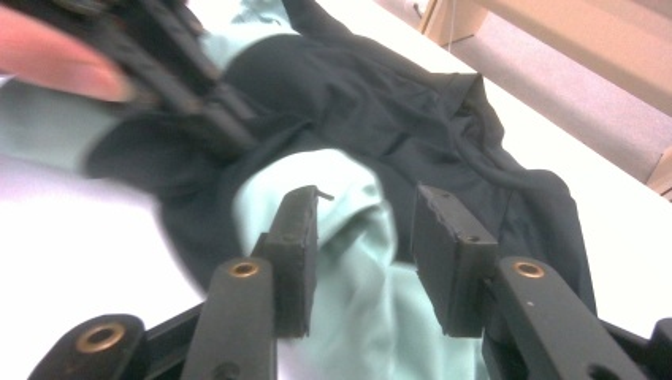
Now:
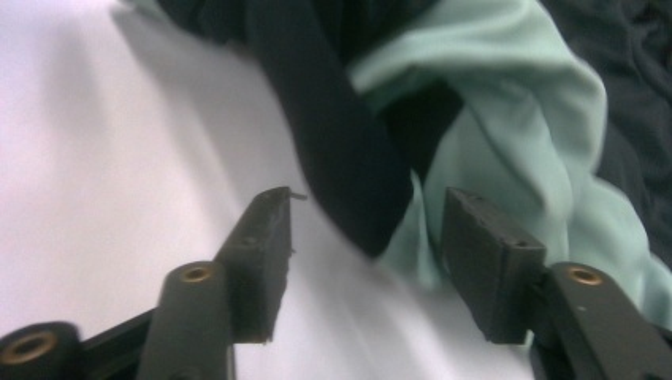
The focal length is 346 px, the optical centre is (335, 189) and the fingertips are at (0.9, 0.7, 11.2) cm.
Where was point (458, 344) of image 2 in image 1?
out of view
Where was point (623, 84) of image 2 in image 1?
[453, 171]
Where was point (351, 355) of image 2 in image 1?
out of view
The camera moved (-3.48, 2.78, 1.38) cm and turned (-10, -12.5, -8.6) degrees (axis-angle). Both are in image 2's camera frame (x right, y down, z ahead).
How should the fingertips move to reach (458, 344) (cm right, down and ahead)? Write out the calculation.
Same point in image 1: out of view, so can't triangulate
Depth ≈ 14.1 cm
Right of the camera = (x - centre x) * depth / focal length = (458 - 335) * 14.1 / 346 = 5.0 cm
Down from the camera = (y - centre y) * depth / focal length = (344 - 189) * 14.1 / 346 = 6.3 cm
From the fingertips = (right, down, depth) - fingertips = (5.0, 6.3, 14.1) - (0.9, 0.7, 11.2) = (4.1, 5.6, 2.9) cm
Between the fingers? no
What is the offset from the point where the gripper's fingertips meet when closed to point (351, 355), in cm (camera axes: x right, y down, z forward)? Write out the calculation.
Same point in image 1: out of view, so can't triangulate
Depth ≈ 13.6 cm
Right of the camera = (x - centre x) * depth / focal length = (351 - 335) * 13.6 / 346 = 0.6 cm
Down from the camera = (y - centre y) * depth / focal length = (355 - 189) * 13.6 / 346 = 6.5 cm
From the fingertips = (right, down, depth) - fingertips = (0.6, 6.5, 13.6) - (0.9, 0.7, 11.2) = (-0.3, 5.8, 2.4) cm
Between the fingers? no
